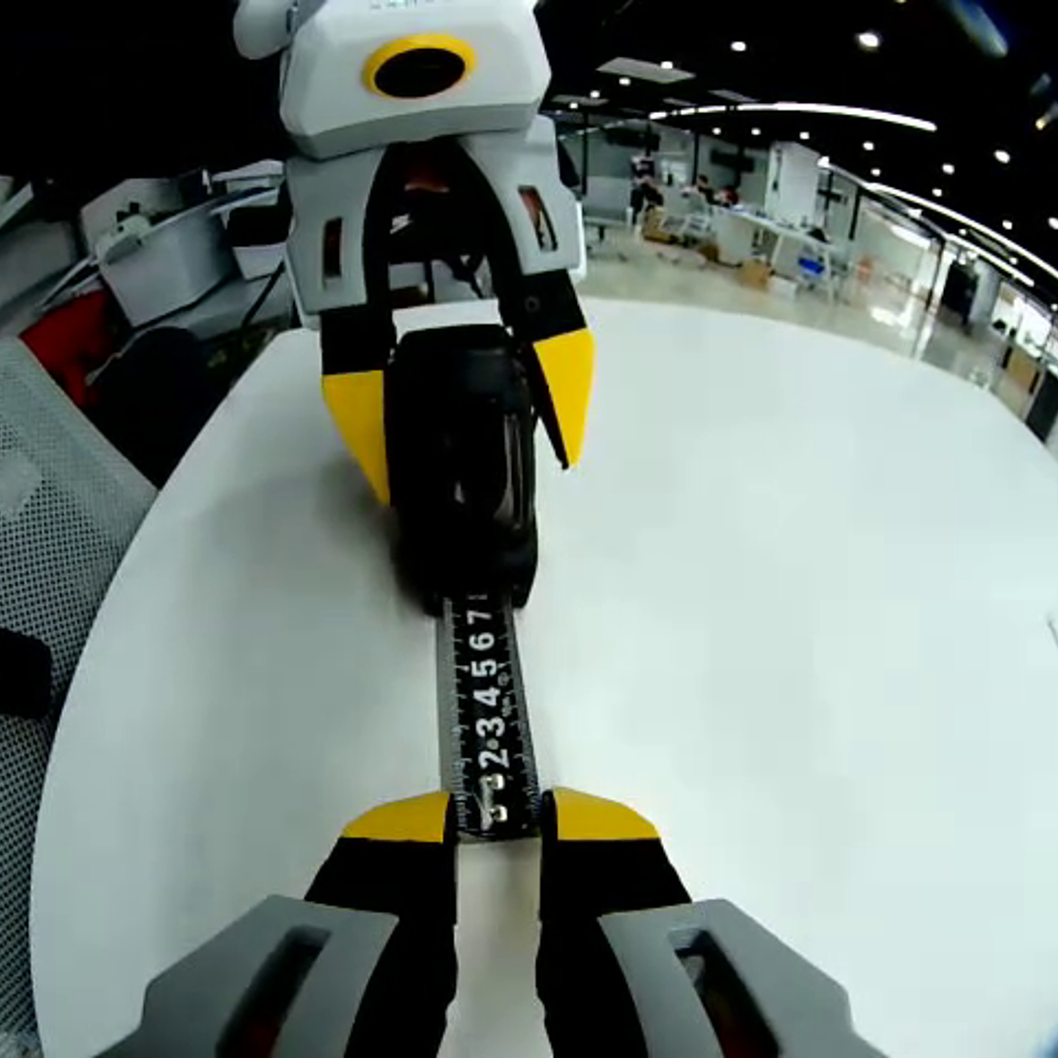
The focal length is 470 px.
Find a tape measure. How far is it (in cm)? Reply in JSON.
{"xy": [492, 783], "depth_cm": 11.7}
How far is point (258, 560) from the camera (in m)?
0.195
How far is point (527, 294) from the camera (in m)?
0.132
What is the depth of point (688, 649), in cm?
16.0
